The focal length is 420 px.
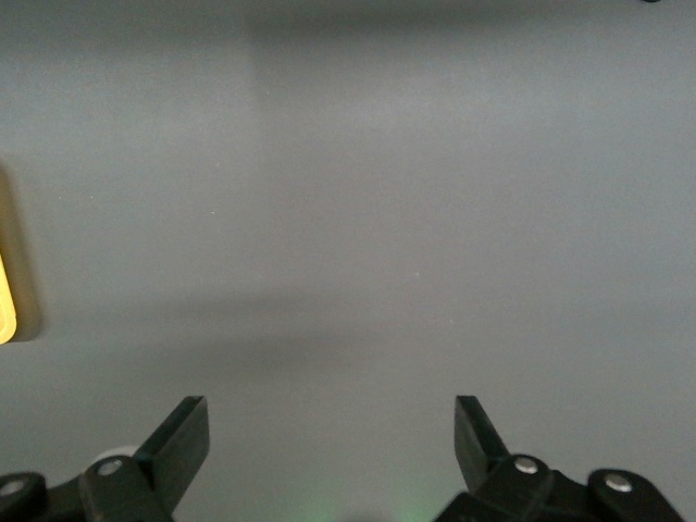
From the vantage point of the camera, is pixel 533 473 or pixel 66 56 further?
pixel 66 56

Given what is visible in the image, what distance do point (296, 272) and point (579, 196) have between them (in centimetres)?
40.1

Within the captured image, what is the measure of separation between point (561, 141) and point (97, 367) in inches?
28.89

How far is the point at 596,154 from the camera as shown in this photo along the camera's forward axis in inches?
21.91

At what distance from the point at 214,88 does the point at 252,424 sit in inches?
19.13

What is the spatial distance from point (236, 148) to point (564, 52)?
0.44 meters

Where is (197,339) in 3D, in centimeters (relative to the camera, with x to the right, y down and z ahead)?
(-22.5, 11.3, 61.5)

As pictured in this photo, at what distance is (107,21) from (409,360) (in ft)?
1.98

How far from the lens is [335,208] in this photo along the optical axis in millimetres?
572

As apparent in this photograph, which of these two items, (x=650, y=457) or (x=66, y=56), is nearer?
(x=66, y=56)

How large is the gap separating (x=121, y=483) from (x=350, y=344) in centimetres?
52.4

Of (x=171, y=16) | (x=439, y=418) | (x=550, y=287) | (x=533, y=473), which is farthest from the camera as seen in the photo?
(x=439, y=418)

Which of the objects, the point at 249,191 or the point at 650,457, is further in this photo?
the point at 650,457

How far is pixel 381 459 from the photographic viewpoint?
0.66 m

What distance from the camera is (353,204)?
0.57 metres

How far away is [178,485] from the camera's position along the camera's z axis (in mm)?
125

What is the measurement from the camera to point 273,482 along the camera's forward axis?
0.67 metres

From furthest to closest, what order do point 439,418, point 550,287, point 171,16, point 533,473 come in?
point 439,418 → point 550,287 → point 171,16 → point 533,473

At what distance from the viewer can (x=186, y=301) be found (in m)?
0.60

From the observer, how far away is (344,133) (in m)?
0.55

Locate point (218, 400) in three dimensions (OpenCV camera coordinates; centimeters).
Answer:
(-20.1, 21.0, 63.6)

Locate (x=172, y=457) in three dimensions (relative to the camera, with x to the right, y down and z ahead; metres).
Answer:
(-0.052, 0.057, 0.122)

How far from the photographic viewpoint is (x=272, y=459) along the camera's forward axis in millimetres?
659
